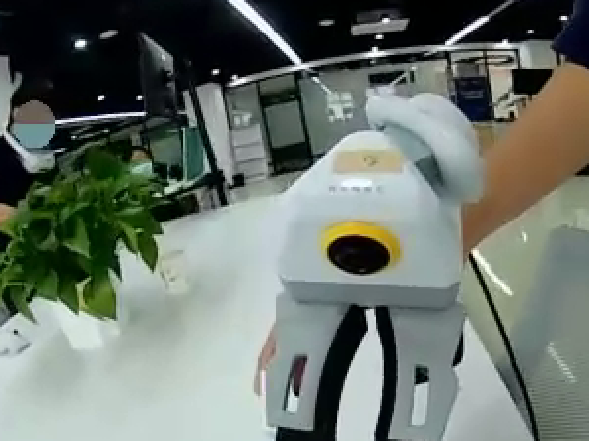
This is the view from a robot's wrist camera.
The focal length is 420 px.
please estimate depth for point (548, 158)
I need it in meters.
I'd estimate 0.254 meters.
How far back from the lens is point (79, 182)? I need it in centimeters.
I'd say 65.1 centimeters.
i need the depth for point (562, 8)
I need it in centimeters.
Point (562, 8) sits about 438.8 centimeters away.
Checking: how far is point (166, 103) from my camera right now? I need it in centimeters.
About 186.1 centimeters.
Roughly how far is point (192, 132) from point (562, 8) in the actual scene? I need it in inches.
About 214.5 inches.
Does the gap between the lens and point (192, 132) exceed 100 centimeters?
yes
